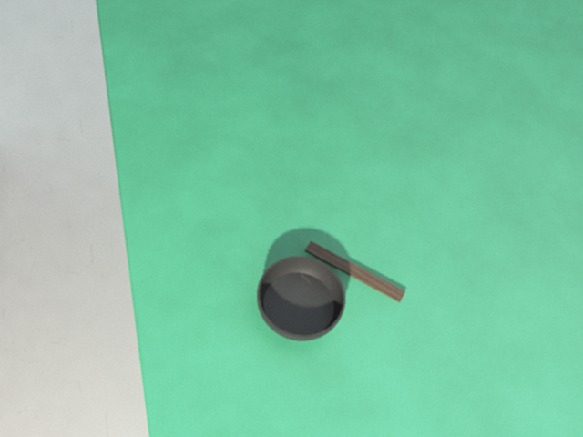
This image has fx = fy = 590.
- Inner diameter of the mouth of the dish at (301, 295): 6 cm
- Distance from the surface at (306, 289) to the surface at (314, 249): 4 cm
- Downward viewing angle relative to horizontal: 58°
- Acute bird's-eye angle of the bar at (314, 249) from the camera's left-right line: 29°
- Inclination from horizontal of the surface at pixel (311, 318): 0°
